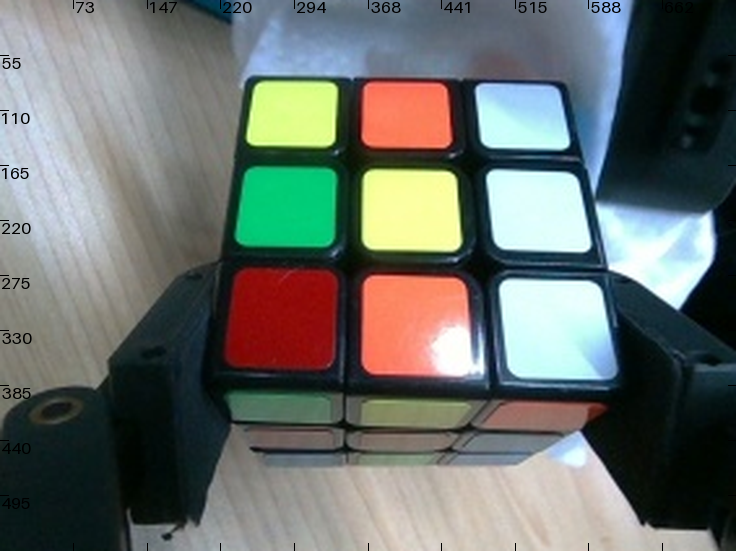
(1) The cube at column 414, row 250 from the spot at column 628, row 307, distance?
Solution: ~2.8 centimetres
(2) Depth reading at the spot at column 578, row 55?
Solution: ~10.1 centimetres
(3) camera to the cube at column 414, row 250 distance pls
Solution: ~7.3 centimetres
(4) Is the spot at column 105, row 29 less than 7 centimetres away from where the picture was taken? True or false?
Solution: False
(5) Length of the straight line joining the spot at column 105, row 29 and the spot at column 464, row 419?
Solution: ~15.7 centimetres
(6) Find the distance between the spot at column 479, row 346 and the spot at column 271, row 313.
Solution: ~2.5 centimetres
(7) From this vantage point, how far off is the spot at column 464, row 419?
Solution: ~7.4 centimetres
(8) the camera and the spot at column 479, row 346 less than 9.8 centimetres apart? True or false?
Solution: True
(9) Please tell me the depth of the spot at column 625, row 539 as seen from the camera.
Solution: ~33.2 centimetres
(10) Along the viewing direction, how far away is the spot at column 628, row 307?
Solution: ~7.4 centimetres
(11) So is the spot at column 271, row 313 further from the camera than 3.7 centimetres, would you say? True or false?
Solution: True
